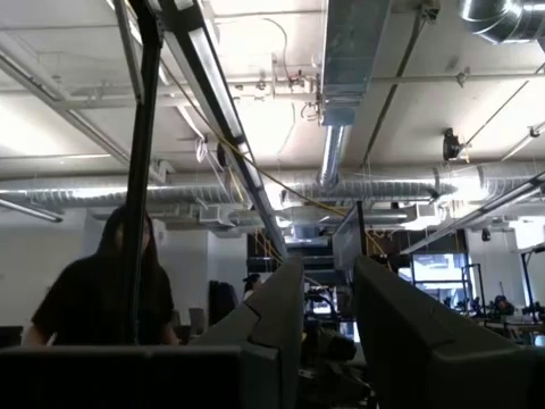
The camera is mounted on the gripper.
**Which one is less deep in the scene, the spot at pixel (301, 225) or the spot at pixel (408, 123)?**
The spot at pixel (408, 123) is nearer the lens.

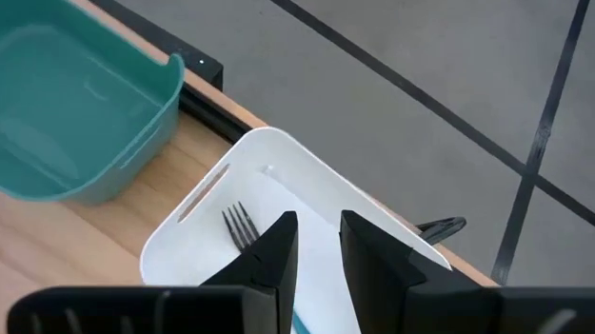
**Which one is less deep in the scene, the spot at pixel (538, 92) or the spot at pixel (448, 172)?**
The spot at pixel (448, 172) is nearer the lens.

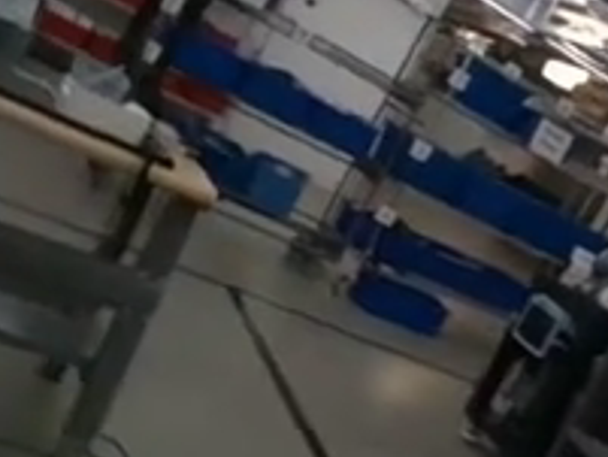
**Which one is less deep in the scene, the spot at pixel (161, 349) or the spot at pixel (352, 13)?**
The spot at pixel (161, 349) is nearer the lens.

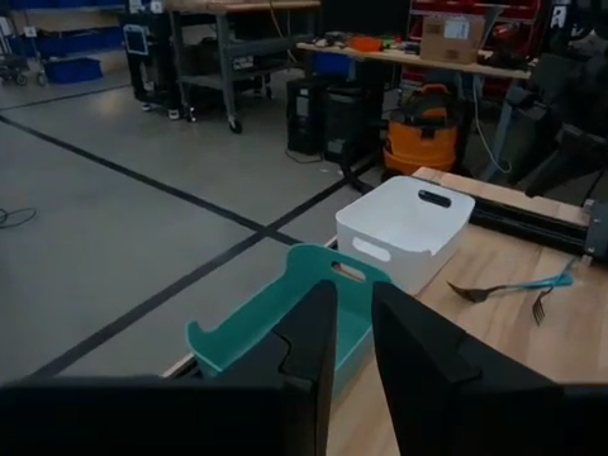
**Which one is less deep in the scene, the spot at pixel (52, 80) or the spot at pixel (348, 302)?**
The spot at pixel (348, 302) is nearer the lens.

